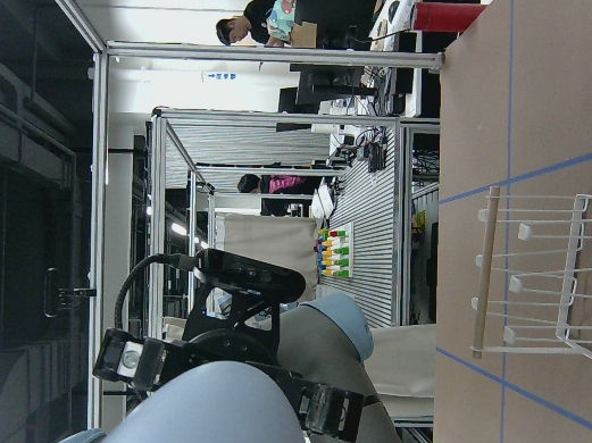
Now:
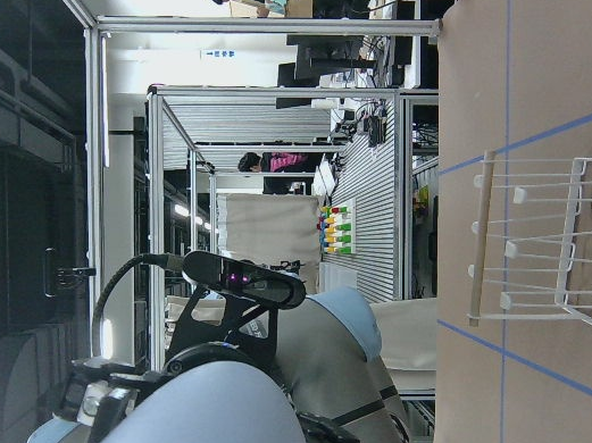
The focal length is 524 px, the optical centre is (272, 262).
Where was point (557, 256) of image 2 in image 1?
[559, 291]
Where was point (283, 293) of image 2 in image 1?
moved
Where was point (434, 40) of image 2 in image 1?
[436, 72]
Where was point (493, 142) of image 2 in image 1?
[495, 173]
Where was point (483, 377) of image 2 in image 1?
[482, 407]
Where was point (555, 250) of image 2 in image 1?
[556, 285]
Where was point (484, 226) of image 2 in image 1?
[489, 260]
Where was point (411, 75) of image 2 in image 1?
[412, 104]
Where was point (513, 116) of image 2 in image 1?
[514, 150]
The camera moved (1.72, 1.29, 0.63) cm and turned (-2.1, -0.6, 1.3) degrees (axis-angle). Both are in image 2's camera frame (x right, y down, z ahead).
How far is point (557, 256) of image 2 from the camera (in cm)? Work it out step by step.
In image 1: (559, 291)
Lens distortion: small
With the camera's turn undone = (559, 291) rotated by (2.1, 0.6, -1.3) degrees = (566, 265)
Parallax in x = 566 - 557 = 9 px, too small to triangulate
Depth by eye ≈ 85.1 cm
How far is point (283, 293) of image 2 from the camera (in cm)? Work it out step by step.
In image 1: it moved, so can't triangulate
Depth by eye ≈ 38.3 cm
